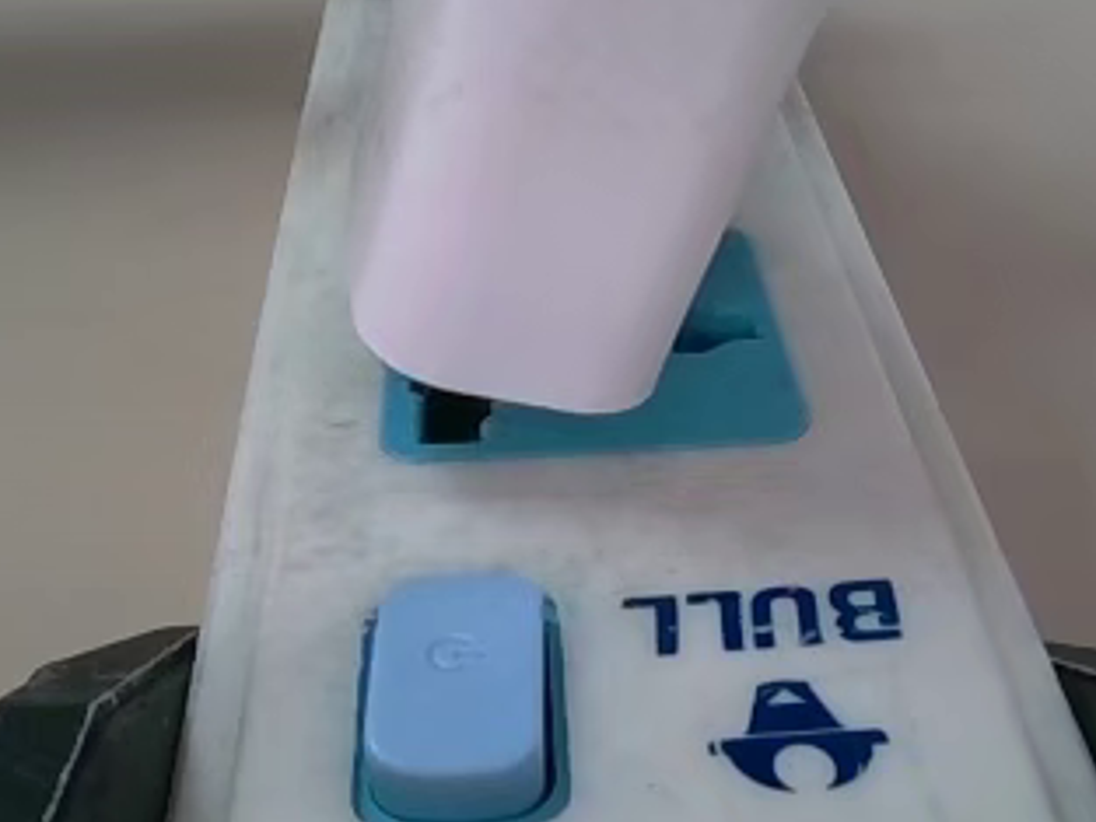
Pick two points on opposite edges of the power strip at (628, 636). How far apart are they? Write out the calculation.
Actual span ≈ 5.5 cm
Endpoints: (219, 563), (1067, 715)
Span in the image = √((1067 - 219)² + (715 - 563)²) = 862 px
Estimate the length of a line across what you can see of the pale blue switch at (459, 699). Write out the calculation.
Actual span ≈ 1.1 cm
Endpoints: (365, 699), (548, 699)
Span in the image = 548 - 365 = 183 px
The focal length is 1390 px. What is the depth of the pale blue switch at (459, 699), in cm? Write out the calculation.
Distance = focal length × actual span / span in the image = 1390 × 1.1 / 183 = 8.4 cm
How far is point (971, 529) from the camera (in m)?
0.094
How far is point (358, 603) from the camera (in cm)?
9.2
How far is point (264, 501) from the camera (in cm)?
10.0
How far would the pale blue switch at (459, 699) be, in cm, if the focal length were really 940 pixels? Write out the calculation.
Distance = focal length × actual span / span in the image = 940 × 1.1 / 183 = 5.7 cm
